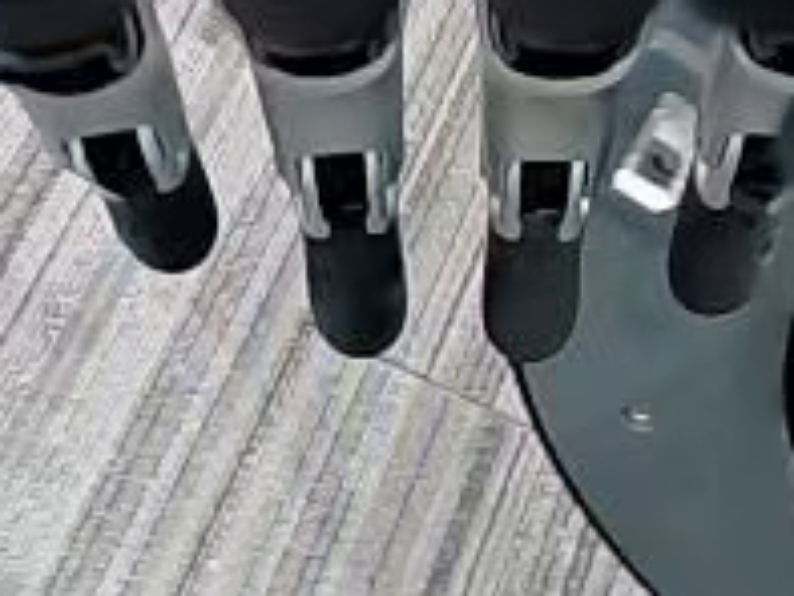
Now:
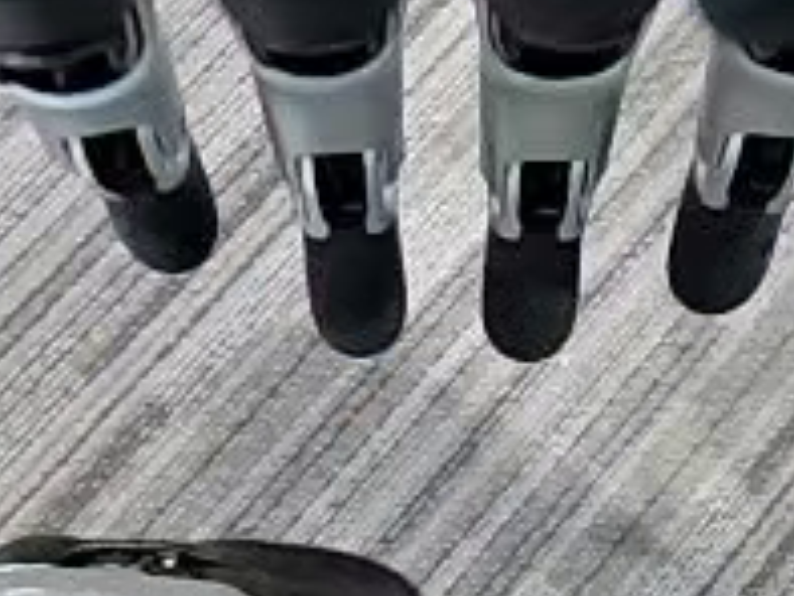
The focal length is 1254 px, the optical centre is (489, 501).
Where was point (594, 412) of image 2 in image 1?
out of view
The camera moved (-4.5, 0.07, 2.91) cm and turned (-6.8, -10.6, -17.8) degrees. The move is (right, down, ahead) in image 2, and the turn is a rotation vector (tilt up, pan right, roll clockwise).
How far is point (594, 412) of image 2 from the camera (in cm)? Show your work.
Match in image 1: out of view, so can't triangulate
Depth by eye ≈ 54.5 cm
